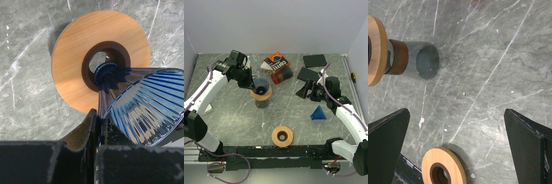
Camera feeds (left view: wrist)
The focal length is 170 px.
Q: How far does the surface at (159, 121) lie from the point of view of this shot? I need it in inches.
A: around 6.3 in
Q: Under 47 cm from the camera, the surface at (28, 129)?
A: yes
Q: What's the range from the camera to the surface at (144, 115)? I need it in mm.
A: around 166 mm
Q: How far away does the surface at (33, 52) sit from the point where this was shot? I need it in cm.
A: around 29.1 cm
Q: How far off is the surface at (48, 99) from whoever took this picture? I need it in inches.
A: around 13.2 in
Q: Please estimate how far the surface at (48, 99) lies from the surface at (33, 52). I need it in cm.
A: around 9.4 cm
